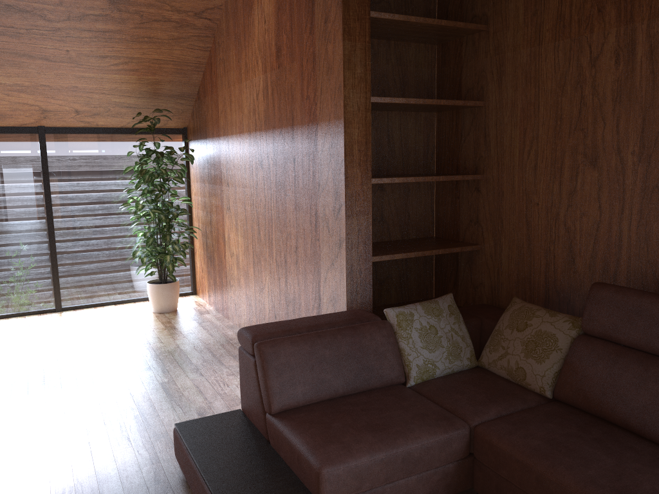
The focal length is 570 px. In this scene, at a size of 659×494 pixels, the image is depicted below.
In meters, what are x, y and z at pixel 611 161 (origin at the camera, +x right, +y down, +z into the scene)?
(1.13, -0.37, 2.36)

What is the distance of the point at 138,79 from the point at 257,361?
3093mm

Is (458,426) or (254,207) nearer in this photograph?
(458,426)

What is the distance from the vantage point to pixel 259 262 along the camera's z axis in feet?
12.4

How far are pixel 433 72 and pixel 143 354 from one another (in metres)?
2.56

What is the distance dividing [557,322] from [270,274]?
6.07 ft

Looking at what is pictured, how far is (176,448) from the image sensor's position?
2317 millimetres

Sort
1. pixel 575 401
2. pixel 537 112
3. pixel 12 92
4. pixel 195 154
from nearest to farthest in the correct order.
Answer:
pixel 575 401 → pixel 537 112 → pixel 12 92 → pixel 195 154

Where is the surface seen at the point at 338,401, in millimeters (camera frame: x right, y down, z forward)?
(-3, 593, 2243)

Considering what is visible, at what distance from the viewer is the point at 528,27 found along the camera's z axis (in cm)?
268

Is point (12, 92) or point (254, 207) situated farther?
point (12, 92)

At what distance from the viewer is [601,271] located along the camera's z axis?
245cm

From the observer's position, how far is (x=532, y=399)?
2.25 m

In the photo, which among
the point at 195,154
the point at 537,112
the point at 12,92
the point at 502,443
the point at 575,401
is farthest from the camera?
the point at 195,154

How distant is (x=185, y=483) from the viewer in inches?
88.7

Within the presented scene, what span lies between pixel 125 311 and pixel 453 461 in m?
3.62

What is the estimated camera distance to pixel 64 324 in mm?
4504

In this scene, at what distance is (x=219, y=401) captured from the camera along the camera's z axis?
3.01 meters

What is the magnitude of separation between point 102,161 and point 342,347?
3.51m

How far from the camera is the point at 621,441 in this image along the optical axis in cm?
188

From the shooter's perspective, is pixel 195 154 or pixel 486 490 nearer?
pixel 486 490

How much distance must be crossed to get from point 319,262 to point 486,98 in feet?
3.98

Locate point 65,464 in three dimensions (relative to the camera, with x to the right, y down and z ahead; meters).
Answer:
(-1.15, 0.91, 2.41)
